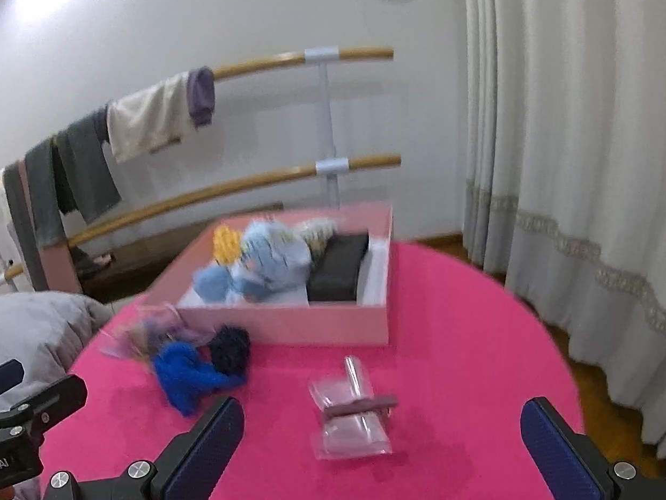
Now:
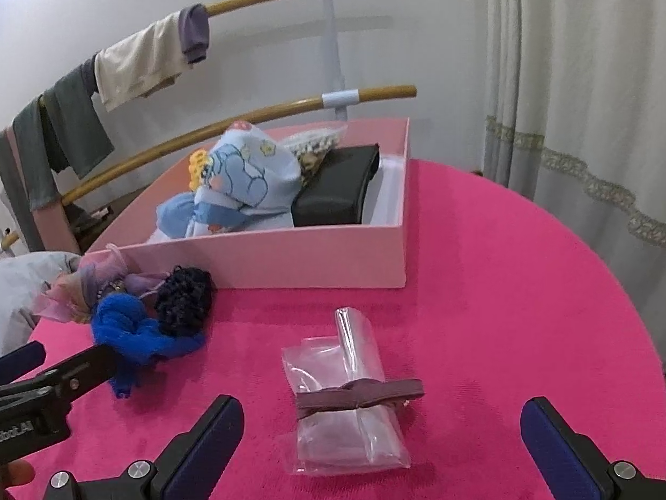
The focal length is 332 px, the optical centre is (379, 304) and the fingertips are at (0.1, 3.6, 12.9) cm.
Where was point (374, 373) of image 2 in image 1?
[370, 395]
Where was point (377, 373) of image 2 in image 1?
[371, 395]
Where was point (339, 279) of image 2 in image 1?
[343, 339]
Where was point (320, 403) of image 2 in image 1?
[336, 412]
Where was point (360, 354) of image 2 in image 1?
[361, 385]
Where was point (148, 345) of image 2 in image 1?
[210, 379]
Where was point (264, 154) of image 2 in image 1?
[285, 243]
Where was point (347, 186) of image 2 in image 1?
[345, 269]
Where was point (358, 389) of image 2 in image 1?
[360, 403]
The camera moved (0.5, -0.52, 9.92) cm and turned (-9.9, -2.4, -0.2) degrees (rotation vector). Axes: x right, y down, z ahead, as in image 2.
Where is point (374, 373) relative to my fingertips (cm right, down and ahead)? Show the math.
Match in image 1: (370, 395)
Lens distortion: small
With the camera's turn undone = (370, 395) rotated by (9.9, 2.4, 0.2) degrees = (384, 336)
Disparity in y = 336 − 373 = -37 px
Pixels from centre = 336 − 304 = 32 px
Depth = (focal length × move down − pixels from centre × move ahead) ÷ disparity = (332 × (-0.52) − 32 × 9.92) ÷ (-37) = (-172.64 − 317.44) ÷ (-37) = -490.08 ÷ (-37) = 13.2 cm
Right of the camera = (x − centre x) × depth ÷ focal length = (374 − 379) × 13.2 ÷ 332 = -0.2 cm
Down from the camera = (y − centre y) × depth ÷ focal length = (373 − 304) × 13.2 ÷ 332 = 2.7 cm
Offset = (right, down, depth) − fingertips = (-0.2, 2.7, 13.2) − (0.1, 3.6, 12.9) = (-0.3, -0.9, 0.3) cm
Would the fingertips close on that exact spot? yes
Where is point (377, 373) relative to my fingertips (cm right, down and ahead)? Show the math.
Match in image 1: (371, 395)
Lens distortion: small
With the camera's turn undone = (371, 395) rotated by (9.9, 2.4, 0.2) degrees = (385, 336)
Disparity in y = 336 − 373 = -37 px
Pixels from centre = 336 − 304 = 32 px
Depth = (focal length × move down − pixels from centre × move ahead) ÷ disparity = (332 × (-0.52) − 32 × 9.92) ÷ (-37) = (-172.64 − 317.44) ÷ (-37) = -490.08 ÷ (-37) = 13.2 cm
Right of the camera = (x − centre x) × depth ÷ focal length = (377 − 379) × 13.2 ÷ 332 = -0.1 cm
Down from the camera = (y − centre y) × depth ÷ focal length = (373 − 304) × 13.2 ÷ 332 = 2.7 cm
Offset = (right, down, depth) − fingertips = (-0.1, 2.7, 13.2) − (0.1, 3.6, 12.9) = (-0.2, -0.9, 0.3) cm
Would the fingertips close on that exact spot? yes
